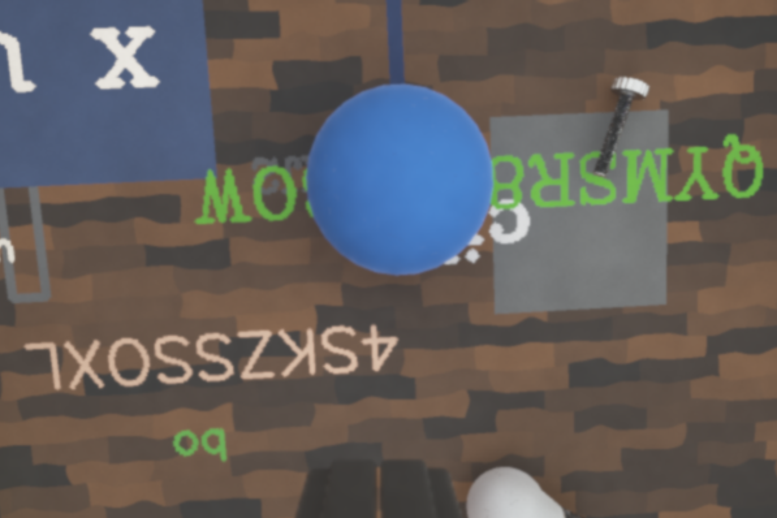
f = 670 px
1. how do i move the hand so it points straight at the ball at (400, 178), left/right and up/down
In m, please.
right by 0.006, then up by 0.059
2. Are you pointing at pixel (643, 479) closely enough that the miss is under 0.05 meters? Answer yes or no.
No.
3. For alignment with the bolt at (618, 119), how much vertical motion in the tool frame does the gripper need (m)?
up by 0.082
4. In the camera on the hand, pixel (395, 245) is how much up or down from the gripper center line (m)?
up by 0.041
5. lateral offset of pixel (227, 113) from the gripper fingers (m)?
left by 0.051
